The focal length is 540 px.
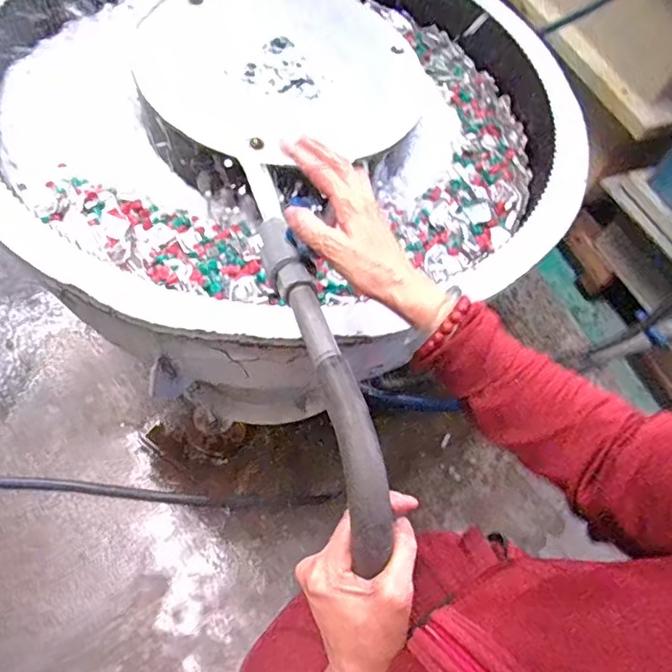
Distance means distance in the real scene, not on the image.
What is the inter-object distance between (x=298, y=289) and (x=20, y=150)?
0.65 m

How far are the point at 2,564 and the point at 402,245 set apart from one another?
1.14 metres

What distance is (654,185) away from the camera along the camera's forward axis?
1.64 metres

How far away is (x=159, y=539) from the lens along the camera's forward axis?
1288 mm

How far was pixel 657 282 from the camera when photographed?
5.588 ft

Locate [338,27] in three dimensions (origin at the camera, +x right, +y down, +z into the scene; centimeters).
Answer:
(0.4, -51.4, 90.3)

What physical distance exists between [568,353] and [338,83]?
3.570ft

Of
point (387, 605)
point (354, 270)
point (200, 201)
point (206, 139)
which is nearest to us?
point (387, 605)

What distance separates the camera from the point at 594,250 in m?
1.91

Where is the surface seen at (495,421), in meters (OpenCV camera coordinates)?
(0.121, 0.065, 0.412)

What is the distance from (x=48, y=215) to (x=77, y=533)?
0.83 meters

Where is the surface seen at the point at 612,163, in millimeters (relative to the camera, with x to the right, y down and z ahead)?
(881, -550, 1726)

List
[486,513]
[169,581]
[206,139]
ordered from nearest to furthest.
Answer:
[206,139], [169,581], [486,513]

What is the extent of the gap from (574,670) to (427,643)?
79 mm

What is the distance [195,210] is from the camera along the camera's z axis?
0.82 meters

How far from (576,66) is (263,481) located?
167.5 cm

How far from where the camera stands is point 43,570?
47.91 inches

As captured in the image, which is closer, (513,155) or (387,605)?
(387,605)

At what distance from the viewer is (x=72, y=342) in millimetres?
1498

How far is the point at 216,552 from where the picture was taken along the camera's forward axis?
1300mm

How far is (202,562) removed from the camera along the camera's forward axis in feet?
4.22

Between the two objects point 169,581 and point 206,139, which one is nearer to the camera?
point 206,139

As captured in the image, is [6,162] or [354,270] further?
[6,162]
